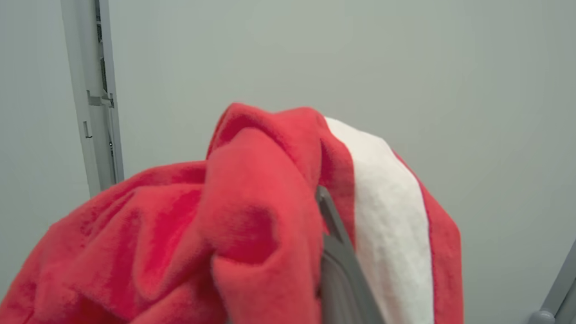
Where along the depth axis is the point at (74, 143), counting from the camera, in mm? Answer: 621 mm
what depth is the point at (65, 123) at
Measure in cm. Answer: 59.7 cm
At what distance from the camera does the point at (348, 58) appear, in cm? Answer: 54.3 cm
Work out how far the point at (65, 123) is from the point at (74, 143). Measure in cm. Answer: 4.4 cm
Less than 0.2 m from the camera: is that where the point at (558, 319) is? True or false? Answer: false
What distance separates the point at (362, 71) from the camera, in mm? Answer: 543 mm
